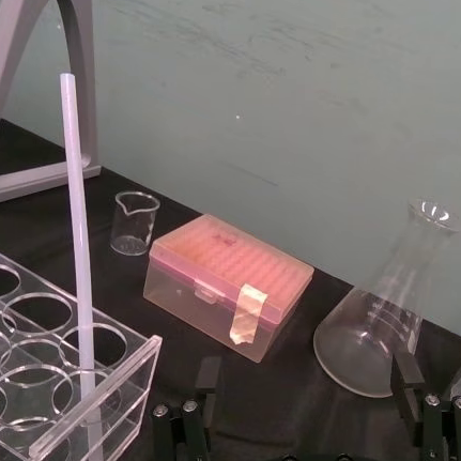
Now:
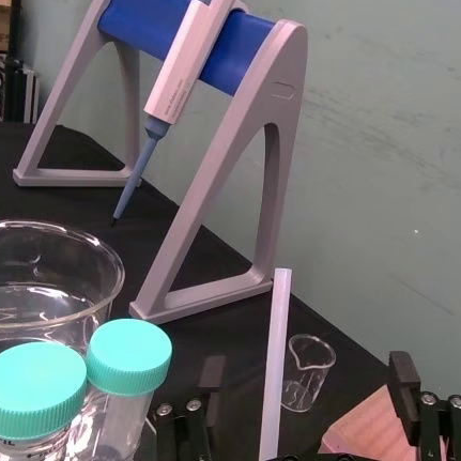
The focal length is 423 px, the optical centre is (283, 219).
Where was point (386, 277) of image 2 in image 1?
[218, 164]
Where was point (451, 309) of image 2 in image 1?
[275, 181]
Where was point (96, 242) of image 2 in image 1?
out of view
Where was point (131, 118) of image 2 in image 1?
out of view
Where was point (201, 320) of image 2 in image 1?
[30, 201]
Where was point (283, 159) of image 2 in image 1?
[85, 35]
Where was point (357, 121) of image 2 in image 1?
[170, 14]
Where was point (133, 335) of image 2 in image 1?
out of view
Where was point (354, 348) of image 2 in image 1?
[184, 209]
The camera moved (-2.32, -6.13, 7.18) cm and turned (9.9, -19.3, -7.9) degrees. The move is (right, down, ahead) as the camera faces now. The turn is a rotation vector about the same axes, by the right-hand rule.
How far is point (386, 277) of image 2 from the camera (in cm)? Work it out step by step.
Match in image 1: (218, 164)
Lens distortion: small
Without the rotation = (218, 164) rotated by (-9.9, 19.3, 7.9) degrees = (365, 239)
Disparity in y = 239 − 277 = -38 px
Pixels from centre = 239 − 219 = 20 px
Depth = (focal length × move down − pixels from centre × move ahead) / disparity = (423 × (-6.13) − 20 × 7.18) / (-38) = (-2592.99 − 143.6) / (-38) = -2736.59 / (-38) = 72.0 cm
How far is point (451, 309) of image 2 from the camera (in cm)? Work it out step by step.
Match in image 1: (275, 181)
Lens distortion: small
Without the rotation = (275, 181) rotated by (-9.9, 19.3, 7.9) degrees = (423, 264)
Disparity in y = 264 − 309 = -45 px
Pixels from centre = 264 − 219 = 45 px
Depth = (focal length × move down − pixels from centre × move ahead) / disparity = (423 × (-6.13) − 45 × 7.18) / (-45) = (-2592.99 − 323.1) / (-45) = -2916.09 / (-45) = 64.8 cm
